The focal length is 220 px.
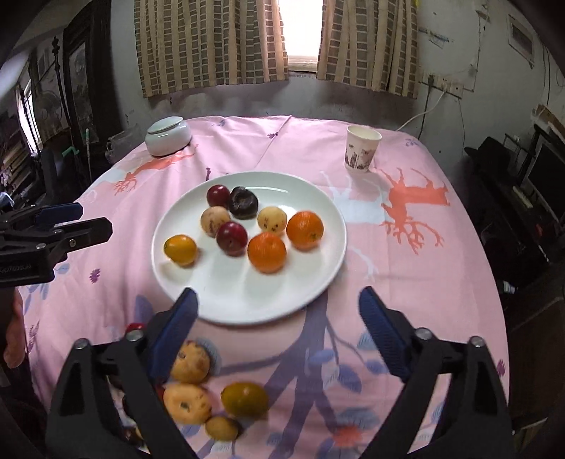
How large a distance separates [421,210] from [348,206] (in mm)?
133

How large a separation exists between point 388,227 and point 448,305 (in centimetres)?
14.5

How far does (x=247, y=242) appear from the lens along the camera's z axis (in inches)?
10.51

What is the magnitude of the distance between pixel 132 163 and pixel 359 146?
588 millimetres

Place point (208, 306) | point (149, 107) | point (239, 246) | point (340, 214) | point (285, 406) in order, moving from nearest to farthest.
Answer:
point (285, 406) < point (208, 306) < point (239, 246) < point (340, 214) < point (149, 107)

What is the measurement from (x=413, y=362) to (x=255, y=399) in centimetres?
14.1

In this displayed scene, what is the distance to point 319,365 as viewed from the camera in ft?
0.597

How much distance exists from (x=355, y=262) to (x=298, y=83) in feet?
3.331

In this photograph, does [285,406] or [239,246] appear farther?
[239,246]

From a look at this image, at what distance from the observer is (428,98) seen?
2.441 feet

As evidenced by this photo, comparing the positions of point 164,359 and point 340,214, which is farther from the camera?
point 340,214

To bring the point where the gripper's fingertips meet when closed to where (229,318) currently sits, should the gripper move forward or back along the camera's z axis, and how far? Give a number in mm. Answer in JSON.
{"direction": "forward", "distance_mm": 60}

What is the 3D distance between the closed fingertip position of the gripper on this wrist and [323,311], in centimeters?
11.7

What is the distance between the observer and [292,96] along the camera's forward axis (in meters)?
0.965

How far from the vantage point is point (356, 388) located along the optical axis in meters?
0.159

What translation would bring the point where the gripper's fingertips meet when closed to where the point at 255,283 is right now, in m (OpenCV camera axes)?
(-0.029, 0.025, 0.117)

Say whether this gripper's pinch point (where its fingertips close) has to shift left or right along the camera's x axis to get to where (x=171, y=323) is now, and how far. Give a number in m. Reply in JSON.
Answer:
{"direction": "left", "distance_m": 0.045}

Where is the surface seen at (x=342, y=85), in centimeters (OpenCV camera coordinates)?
(30.9, -71.3, 86.5)

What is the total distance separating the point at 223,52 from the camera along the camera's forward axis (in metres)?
0.747

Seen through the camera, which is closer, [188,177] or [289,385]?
[289,385]

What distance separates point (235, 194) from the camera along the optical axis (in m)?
0.311

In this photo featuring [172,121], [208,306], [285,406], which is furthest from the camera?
[172,121]

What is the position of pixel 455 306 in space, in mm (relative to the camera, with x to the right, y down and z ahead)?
(223, 96, 195)

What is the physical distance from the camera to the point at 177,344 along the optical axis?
77 millimetres

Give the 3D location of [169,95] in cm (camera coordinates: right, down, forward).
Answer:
(-70.3, -85.7, 105.3)

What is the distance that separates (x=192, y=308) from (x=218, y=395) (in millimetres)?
136

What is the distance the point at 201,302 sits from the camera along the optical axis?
22.3 cm
